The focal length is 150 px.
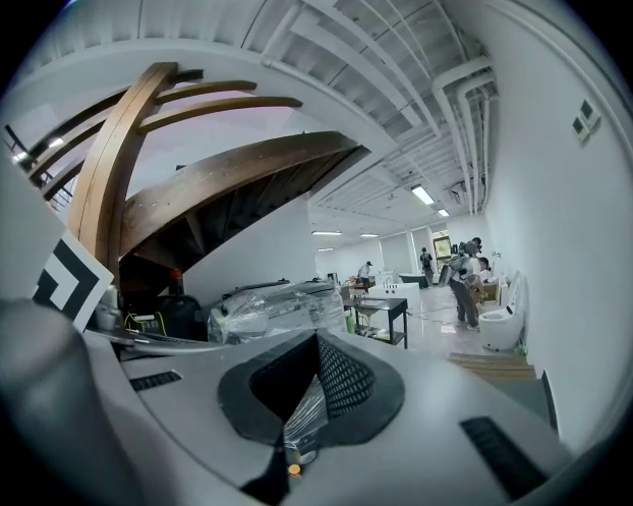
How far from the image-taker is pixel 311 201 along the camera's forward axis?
2595mm

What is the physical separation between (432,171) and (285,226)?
265.5 cm

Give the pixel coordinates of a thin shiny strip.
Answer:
(303,408)

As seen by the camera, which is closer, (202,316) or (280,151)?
(280,151)

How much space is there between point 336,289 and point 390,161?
5.572ft

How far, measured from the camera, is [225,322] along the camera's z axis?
508mm

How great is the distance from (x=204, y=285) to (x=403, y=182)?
3.347 metres

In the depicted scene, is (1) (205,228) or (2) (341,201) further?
(2) (341,201)

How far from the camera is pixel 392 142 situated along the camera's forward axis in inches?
51.92

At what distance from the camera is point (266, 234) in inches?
78.18

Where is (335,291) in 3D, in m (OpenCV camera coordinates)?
(0.110, 0.226, 0.882)

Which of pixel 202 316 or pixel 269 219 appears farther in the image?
pixel 269 219

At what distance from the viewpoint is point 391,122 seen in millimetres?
1262

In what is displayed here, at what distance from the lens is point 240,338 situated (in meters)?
0.527

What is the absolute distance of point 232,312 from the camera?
56.5 centimetres

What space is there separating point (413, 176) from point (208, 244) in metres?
3.272

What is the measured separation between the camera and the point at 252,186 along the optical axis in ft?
3.077

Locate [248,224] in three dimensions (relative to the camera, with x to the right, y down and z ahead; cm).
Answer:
(-84.1, -35.6, 181.1)
